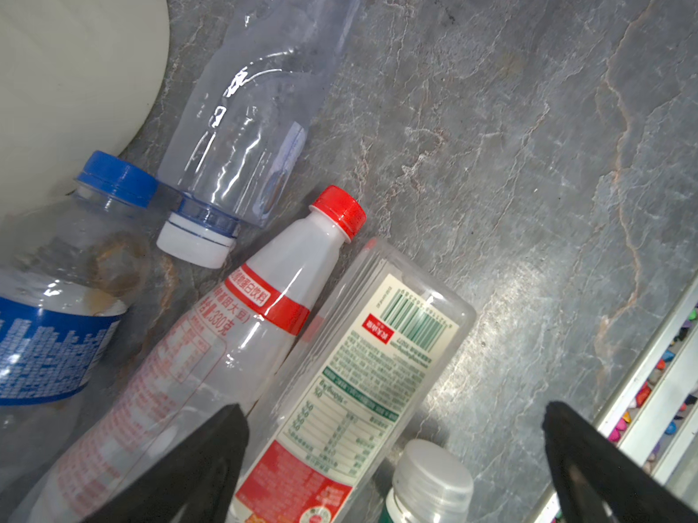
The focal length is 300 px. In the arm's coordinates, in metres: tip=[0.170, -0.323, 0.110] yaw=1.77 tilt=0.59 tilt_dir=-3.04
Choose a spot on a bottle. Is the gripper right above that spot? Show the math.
Bottle: at (263, 84)
Where the gripper would land: (381, 394)
Offset right in the image ≈ -0.057 m
Offset up in the image ≈ 0.135 m
Image right, in the arm's axes = (cos(yaw), sin(yaw)) = (cos(1.77), sin(1.77)) = (-0.198, 0.980)
Image up, in the arm's axes = (-sin(yaw), cos(yaw)) = (-0.980, -0.198)
Move = offset right * image right + offset up * image up = -0.057 * (-0.198, 0.980) + 0.135 * (-0.980, -0.198) = (-0.121, -0.083) m
Target = tip + move = (0.170, -0.323) + (-0.121, -0.083) = (0.049, -0.406) m
Distance to move = sqrt((-0.121)^2 + (-0.083)^2) = 0.147 m
Lined up (within 0.02 m)? 0.147 >= 0.02, so no
